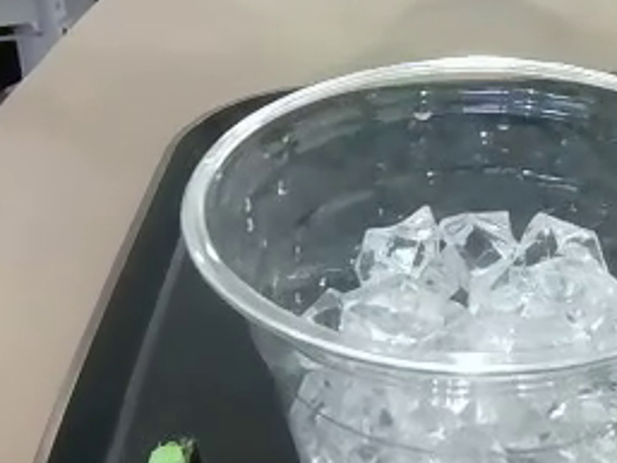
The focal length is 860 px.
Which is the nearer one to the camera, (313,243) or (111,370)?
(313,243)

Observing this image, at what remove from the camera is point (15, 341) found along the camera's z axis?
0.934 ft

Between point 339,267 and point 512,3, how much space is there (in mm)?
391

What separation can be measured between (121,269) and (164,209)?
0.046 meters

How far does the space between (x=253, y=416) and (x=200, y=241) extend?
13.0cm

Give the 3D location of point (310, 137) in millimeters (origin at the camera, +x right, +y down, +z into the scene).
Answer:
(0, -17, 162)

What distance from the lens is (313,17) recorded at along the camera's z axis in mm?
514

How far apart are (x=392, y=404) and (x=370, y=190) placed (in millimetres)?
61

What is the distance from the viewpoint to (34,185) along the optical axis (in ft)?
1.228

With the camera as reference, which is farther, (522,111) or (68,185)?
(68,185)

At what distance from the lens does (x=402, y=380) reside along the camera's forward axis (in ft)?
0.361

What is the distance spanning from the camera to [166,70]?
1.544 ft

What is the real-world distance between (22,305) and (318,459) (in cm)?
19.0

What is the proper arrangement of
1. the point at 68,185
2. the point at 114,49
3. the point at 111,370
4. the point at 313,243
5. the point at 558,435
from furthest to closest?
the point at 114,49, the point at 68,185, the point at 111,370, the point at 313,243, the point at 558,435

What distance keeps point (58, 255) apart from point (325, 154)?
0.632 feet

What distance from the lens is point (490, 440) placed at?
0.120 metres

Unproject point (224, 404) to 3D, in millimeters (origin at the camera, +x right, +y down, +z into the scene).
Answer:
(-25, 50, 250)

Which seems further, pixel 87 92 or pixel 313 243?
pixel 87 92

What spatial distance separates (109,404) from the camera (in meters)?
0.247

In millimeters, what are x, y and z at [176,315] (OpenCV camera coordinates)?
(-44, 28, 286)

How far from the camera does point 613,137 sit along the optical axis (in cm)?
15.8

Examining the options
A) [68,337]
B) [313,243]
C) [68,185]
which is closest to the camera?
[313,243]

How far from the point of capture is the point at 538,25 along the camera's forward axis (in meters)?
0.476
